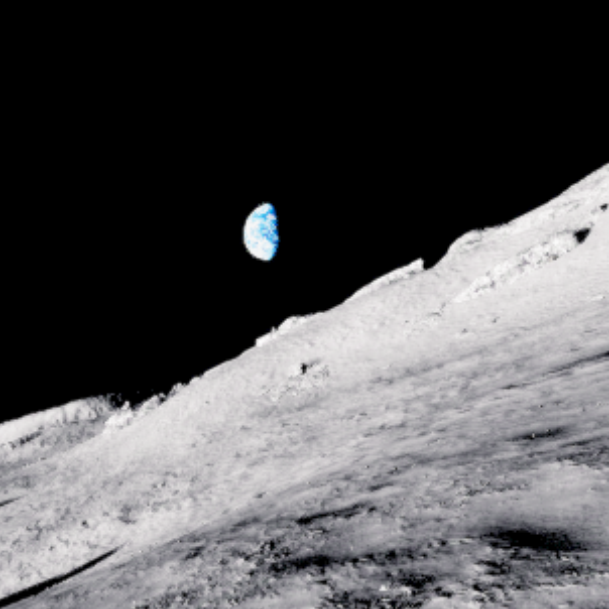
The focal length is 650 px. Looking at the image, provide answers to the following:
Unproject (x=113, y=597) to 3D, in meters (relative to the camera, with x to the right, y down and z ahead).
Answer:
(-1.88, 2.91, 5.91)

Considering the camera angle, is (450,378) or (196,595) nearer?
(196,595)

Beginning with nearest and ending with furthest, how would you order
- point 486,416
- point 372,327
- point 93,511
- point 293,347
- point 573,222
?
point 486,416 < point 93,511 < point 573,222 < point 372,327 < point 293,347

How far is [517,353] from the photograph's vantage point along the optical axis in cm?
3788

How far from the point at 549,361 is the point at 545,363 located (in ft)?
1.40

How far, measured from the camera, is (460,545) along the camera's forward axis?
13.2 feet

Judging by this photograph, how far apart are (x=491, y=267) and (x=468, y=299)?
21.6 feet

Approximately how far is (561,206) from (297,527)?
74.7 meters

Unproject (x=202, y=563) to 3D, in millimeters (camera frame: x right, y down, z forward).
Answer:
(-1038, 2647, 6171)

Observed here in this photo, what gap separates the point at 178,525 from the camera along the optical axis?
29.7 m

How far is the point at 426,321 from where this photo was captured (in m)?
65.2

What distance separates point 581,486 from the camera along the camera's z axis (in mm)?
4548

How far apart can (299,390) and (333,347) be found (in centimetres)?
980

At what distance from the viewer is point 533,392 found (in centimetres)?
1572

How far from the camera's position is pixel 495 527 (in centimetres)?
421

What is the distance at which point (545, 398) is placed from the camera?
12905 mm

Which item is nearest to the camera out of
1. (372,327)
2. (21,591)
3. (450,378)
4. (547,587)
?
(547,587)

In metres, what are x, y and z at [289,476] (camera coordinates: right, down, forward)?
(-0.65, 7.08, 25.23)

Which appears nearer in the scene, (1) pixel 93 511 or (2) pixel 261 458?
(2) pixel 261 458

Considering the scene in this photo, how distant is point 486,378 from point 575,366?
1064 centimetres

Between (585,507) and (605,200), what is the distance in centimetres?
7062

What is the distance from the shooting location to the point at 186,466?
158ft
